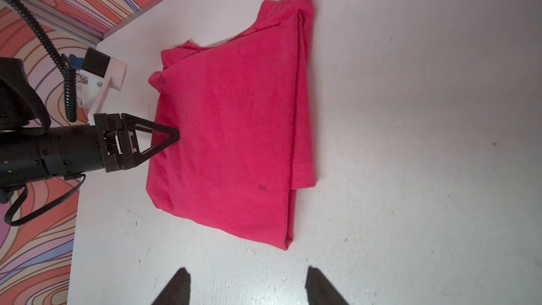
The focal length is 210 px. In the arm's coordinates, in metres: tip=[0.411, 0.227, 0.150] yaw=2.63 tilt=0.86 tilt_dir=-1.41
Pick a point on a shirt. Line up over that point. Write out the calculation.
Shirt: pixel (233, 136)
Where the gripper would land: (325, 235)
Gap right in the picture: about -0.095 m
Gap up in the picture: about 0.102 m
Picture right, in the arm's axes = (cos(yaw), sin(yaw)) = (cos(2.63), sin(2.63)) = (-0.872, 0.490)
Picture up, in the arm's axes = (-sin(yaw), cos(yaw)) = (-0.490, -0.872)
Move = gap right * picture right + gap up * picture up = -0.095 * (-0.872, 0.490) + 0.102 * (-0.490, -0.872) = (0.033, -0.135) m
Goal = tip + move = (0.411, 0.227) + (0.033, -0.135) = (0.444, 0.092) m
Distance to move = sqrt(0.033^2 + (-0.135)^2) = 0.139 m
Lined up before moving (within 0.02 m)? 0.139 >= 0.02, so no
